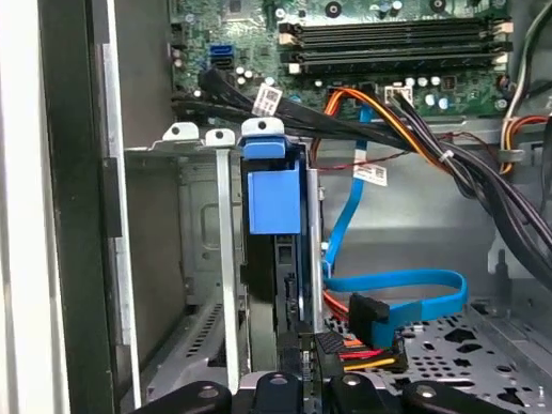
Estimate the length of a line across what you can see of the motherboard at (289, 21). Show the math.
Real size ≈ 24.2 cm
Edges: (170, 21), (508, 21)
Apparent size = 508 − 170 = 338 px
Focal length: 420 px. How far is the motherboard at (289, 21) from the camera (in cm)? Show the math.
Distance = focal length × real size / apparent size = 420 × 24.2 / 338 = 30.1 cm
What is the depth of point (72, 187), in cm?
16.4
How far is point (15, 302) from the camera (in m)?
0.357
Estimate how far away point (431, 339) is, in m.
0.285
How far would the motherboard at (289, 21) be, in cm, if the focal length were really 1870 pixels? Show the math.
Distance = focal length × real size / apparent size = 1870 × 24.2 / 338 = 133.9 cm
